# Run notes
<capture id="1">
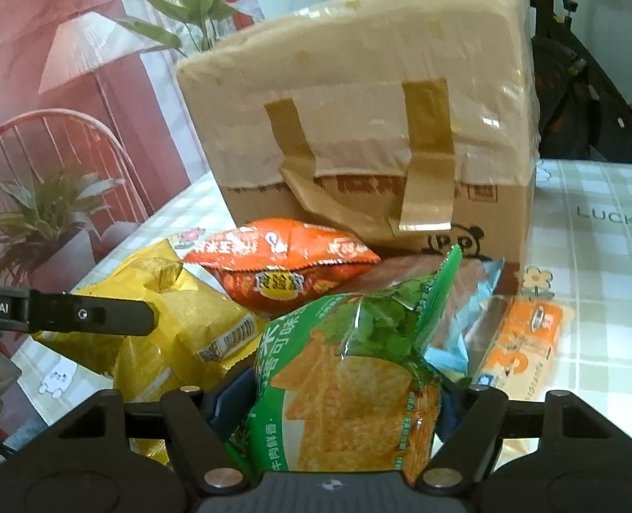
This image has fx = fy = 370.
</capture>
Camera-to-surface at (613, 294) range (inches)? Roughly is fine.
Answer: 9 inches
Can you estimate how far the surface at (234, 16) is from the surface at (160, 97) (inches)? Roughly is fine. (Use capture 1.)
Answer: 12 inches
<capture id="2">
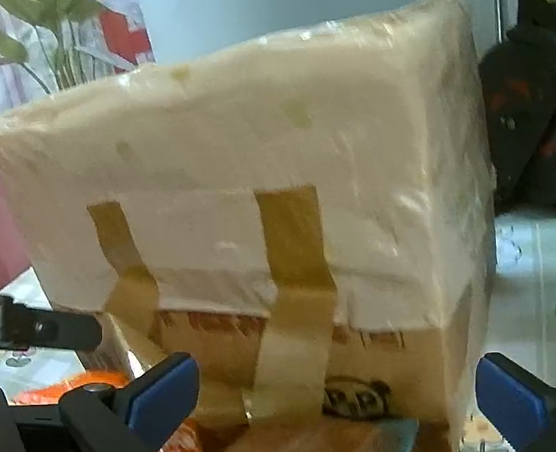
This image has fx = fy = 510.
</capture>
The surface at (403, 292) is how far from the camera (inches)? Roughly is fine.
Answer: 8 inches
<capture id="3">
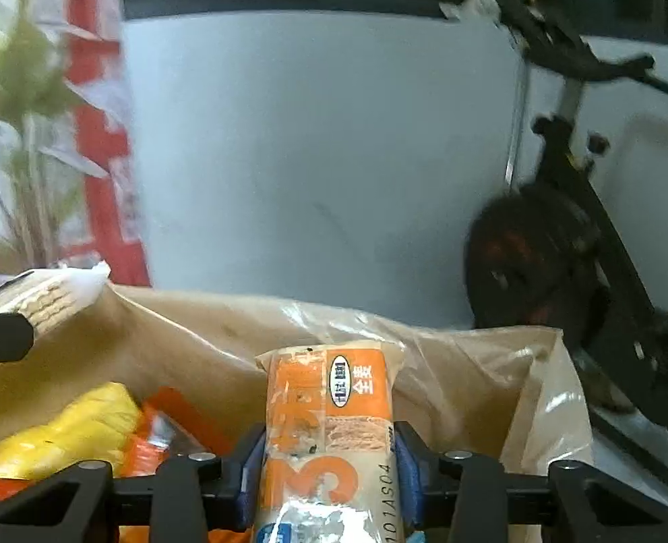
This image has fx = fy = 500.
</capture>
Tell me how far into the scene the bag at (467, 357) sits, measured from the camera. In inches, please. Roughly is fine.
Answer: 9 inches
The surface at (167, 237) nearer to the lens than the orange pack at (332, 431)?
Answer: No
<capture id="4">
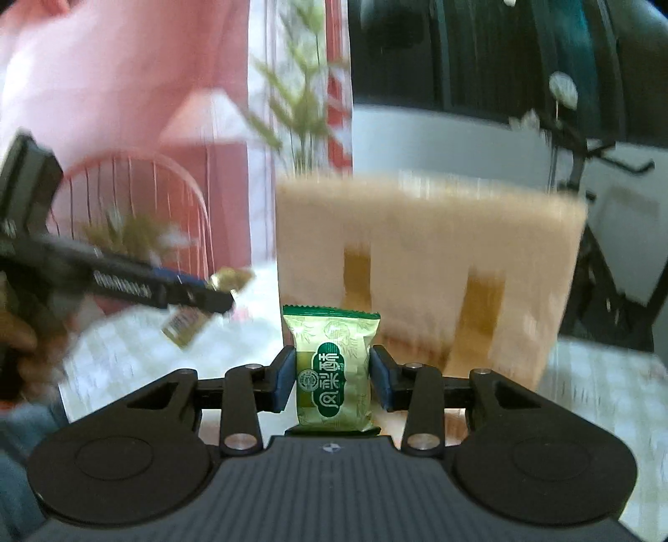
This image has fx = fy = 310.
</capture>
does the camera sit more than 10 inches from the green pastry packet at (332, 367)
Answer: No
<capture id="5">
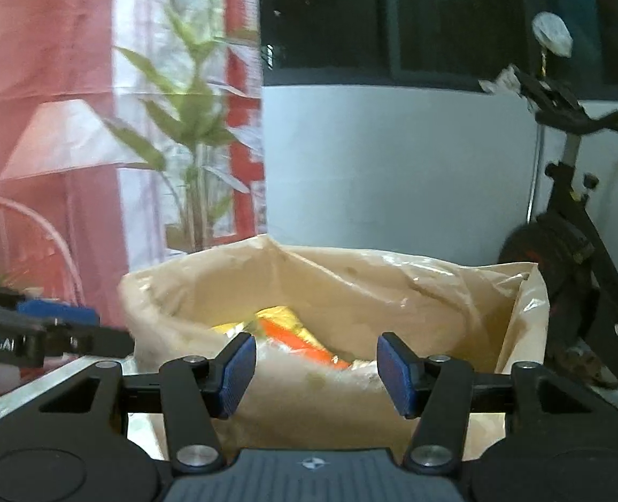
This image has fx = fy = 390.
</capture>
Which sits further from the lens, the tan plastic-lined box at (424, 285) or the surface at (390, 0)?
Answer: The surface at (390, 0)
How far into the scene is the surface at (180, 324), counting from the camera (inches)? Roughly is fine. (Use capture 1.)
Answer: 8 inches
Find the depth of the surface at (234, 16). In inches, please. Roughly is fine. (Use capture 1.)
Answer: 30 inches
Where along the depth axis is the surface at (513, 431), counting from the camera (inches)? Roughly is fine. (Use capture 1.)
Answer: 3 inches
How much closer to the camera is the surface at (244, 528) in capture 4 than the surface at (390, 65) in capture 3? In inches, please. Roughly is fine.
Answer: 47 inches
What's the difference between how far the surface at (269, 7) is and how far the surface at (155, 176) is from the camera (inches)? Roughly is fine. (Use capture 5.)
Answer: 21 inches
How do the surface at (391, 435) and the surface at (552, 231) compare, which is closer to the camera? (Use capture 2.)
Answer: The surface at (391, 435)
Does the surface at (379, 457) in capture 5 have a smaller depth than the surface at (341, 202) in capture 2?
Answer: Yes
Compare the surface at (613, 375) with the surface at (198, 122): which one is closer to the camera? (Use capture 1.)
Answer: The surface at (613, 375)
